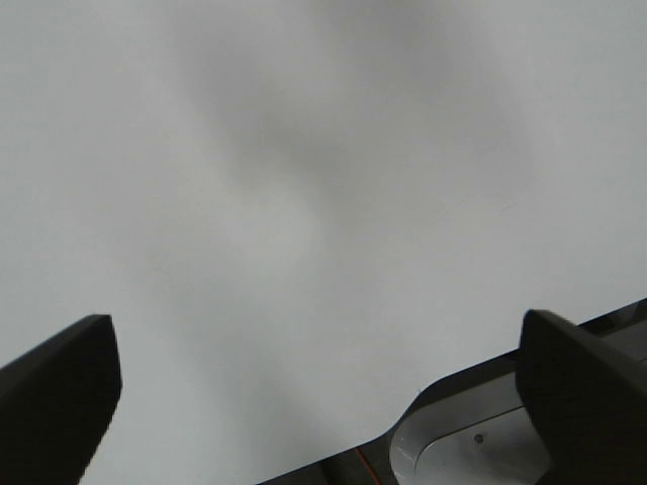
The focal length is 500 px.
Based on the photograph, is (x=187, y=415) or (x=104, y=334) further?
(x=187, y=415)

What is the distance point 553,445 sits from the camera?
0.11 meters

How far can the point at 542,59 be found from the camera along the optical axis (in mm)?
273

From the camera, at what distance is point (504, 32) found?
0.27 m

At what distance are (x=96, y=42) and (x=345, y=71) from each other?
137 millimetres

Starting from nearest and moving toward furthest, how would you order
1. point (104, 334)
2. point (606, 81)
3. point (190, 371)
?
point (104, 334), point (606, 81), point (190, 371)

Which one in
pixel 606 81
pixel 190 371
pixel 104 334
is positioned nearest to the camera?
pixel 104 334

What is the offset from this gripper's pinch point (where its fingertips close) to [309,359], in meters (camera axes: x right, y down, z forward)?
(-0.008, 0.058, 0.203)

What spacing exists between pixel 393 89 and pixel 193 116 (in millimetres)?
114

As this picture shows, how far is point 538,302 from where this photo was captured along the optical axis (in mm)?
311

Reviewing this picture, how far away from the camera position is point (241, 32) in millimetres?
273

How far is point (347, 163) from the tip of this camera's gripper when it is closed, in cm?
18.2

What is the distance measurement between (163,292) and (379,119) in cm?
17.0

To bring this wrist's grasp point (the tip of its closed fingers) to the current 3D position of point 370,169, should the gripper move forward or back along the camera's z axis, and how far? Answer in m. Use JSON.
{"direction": "forward", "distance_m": 0.170}

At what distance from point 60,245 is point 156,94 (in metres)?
0.11

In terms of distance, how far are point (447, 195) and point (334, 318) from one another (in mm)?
104

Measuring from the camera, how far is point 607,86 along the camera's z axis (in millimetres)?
276

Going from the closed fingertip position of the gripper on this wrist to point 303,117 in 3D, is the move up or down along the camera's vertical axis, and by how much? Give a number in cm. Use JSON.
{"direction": "up", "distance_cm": 9.0}

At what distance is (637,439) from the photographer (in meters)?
0.08

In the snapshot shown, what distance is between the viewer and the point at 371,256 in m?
0.30

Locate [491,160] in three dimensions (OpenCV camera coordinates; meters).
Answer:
(0.098, -0.035, 0.288)

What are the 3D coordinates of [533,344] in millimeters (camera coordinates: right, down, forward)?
(48, 28, 114)

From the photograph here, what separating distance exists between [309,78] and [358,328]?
0.513 feet

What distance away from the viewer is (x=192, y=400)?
33.3 centimetres

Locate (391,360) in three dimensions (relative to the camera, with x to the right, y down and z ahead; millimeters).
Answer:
(45, 90, 323)

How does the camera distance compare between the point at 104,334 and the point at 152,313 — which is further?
the point at 152,313
